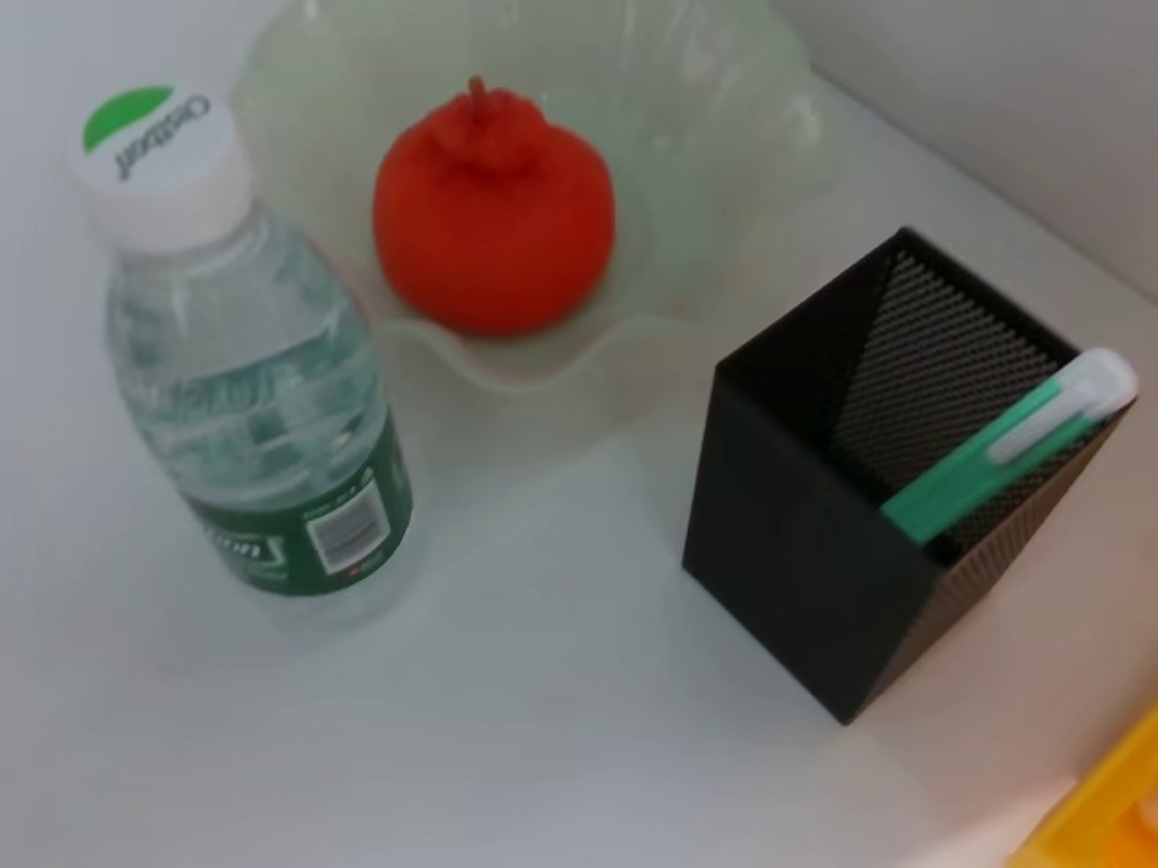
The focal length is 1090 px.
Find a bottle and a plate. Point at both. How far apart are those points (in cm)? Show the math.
Bottle: at (256, 396), depth ≈ 24.2 cm
Plate: at (724, 129), depth ≈ 42.8 cm
Gap across the image ≈ 16.8 cm
Depth gap = 42.8 − 24.2 = 18.6 cm
Distance = √(gap across the image² + depth gap²) = √(16.8² + 18.6²) = 25.1 cm
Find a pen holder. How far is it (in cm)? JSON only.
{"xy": [813, 523], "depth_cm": 26.5}
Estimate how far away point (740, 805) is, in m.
0.31
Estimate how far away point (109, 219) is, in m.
0.20
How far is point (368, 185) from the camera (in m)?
0.42
